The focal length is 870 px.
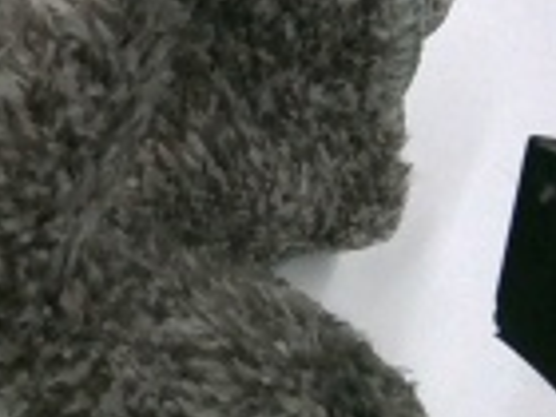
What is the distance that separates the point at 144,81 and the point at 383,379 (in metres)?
0.057

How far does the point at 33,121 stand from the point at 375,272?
0.111 m

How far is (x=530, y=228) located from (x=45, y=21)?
5.6cm

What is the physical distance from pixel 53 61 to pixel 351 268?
0.109 metres

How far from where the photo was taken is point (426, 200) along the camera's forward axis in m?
0.182

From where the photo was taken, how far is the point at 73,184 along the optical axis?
7.2cm

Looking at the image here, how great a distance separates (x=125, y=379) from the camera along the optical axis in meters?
0.081

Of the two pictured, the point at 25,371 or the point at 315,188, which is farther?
the point at 315,188

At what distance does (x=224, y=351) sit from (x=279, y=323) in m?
0.012

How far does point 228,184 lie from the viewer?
12.0 centimetres

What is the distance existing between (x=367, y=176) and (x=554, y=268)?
0.049 m

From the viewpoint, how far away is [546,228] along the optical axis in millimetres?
97

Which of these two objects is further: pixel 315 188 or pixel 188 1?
pixel 315 188

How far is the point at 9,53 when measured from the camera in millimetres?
70

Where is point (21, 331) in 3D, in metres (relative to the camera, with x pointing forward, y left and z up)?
(0.071, 0.021, -0.011)

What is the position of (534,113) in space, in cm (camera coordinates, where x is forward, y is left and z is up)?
(20.0, -5.2, 2.1)

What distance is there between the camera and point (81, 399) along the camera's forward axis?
78 millimetres

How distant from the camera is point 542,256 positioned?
9.9 cm

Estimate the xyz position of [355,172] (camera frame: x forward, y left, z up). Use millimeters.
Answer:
(141, -11, 6)

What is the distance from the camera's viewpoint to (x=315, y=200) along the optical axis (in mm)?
134
